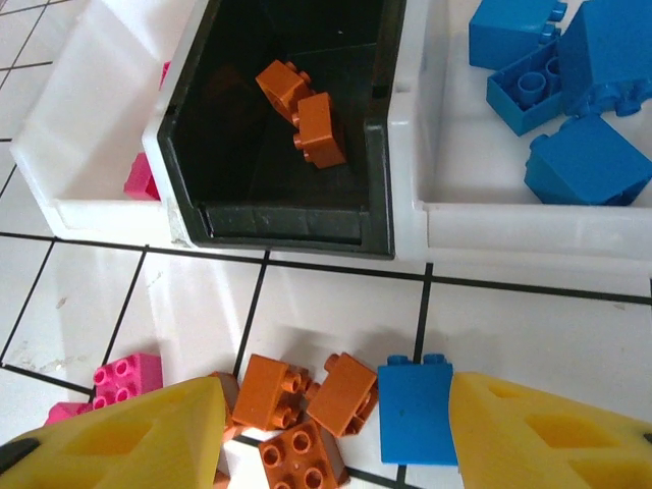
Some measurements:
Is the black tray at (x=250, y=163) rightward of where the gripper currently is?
No

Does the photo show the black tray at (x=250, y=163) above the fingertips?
Yes

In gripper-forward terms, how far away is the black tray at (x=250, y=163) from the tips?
20 centimetres

